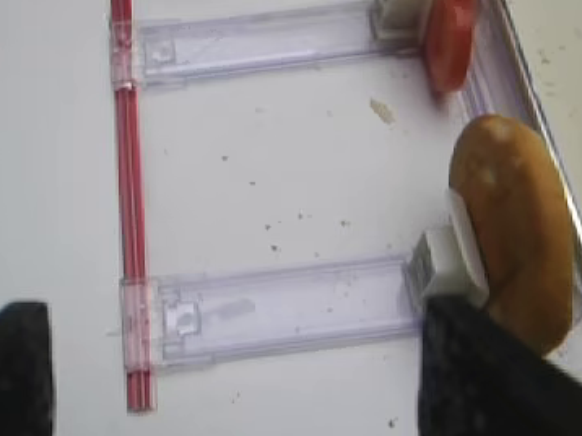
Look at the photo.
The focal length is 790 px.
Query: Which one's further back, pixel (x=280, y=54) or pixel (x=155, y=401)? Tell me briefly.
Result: Farther: pixel (x=280, y=54)
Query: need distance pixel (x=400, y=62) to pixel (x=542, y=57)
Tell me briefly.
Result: About 67 mm, straight-line.
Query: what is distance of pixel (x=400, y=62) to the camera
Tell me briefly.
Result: 395 mm, roughly.
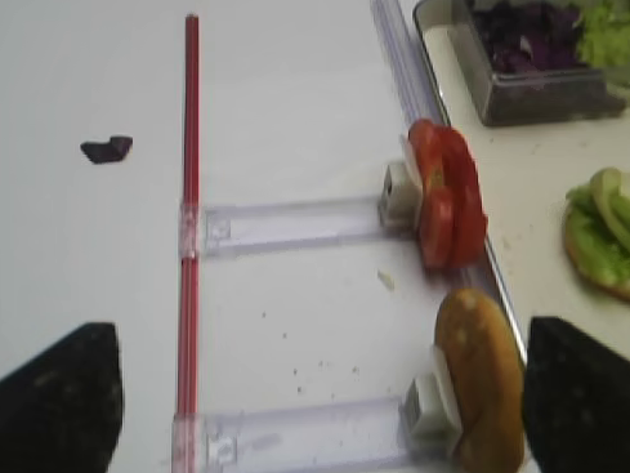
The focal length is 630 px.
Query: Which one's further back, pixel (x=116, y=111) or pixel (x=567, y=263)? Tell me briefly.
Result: Farther: pixel (x=116, y=111)
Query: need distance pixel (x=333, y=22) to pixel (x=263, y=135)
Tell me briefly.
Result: About 145 mm, straight-line.
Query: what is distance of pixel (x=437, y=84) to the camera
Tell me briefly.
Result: 463 mm, roughly.
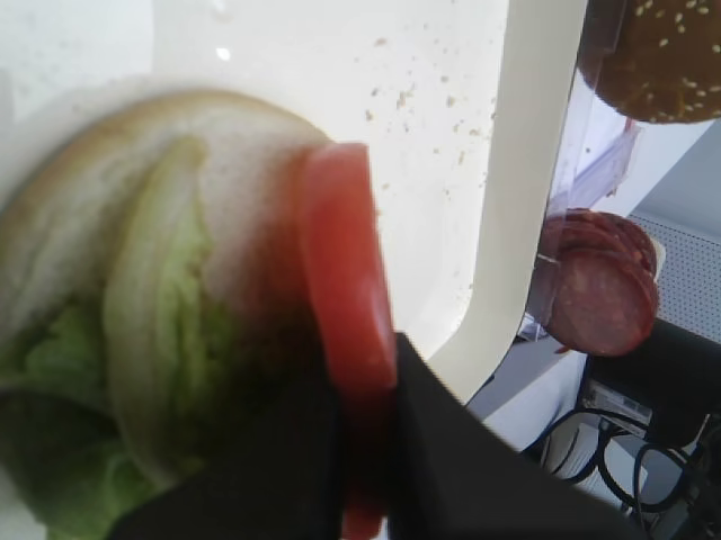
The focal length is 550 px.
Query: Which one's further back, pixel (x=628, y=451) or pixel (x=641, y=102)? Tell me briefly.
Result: Farther: pixel (x=628, y=451)
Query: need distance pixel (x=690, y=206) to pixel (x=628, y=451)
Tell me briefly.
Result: About 1381 mm, straight-line.
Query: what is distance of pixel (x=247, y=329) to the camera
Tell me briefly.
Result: 112 mm, roughly.
